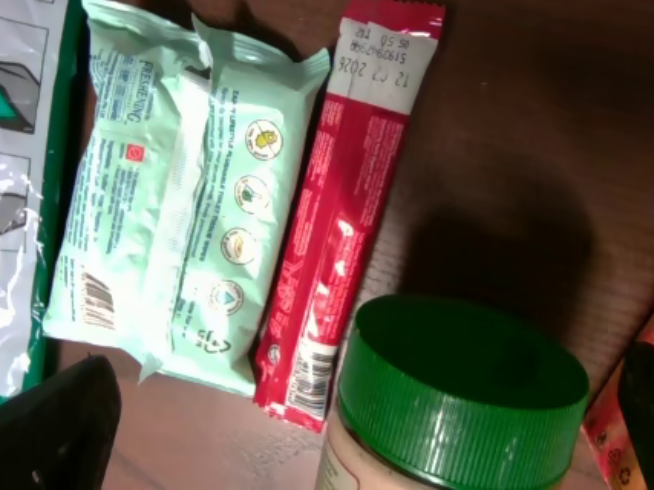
**Question:** Turning the picture 90 degrees clockwise into portrait, which half would hold the barcode located at (98, 303), the bottom or top?
(A) bottom (B) top
**Answer:** B

**Question:** Does the green lid located at (463, 389) miss out on being the more distant of it and the barcode located at (98, 303) from the lens?
(A) no (B) yes
**Answer:** B

**Question:** Suppose you trimmed away the right half of the picture. Would most of the barcode located at (98, 303) remain?
(A) no (B) yes
**Answer:** B

**Question:** Does the green lid located at (463, 389) fall short of being as far from the camera as the barcode located at (98, 303)?
(A) yes (B) no
**Answer:** A

**Question:** Sliding a ruler held flat across the picture from its bottom edge upward, which of the green lid located at (463, 389) or the package located at (388, 28) does the ruler reach first?
(A) the green lid (B) the package
**Answer:** A

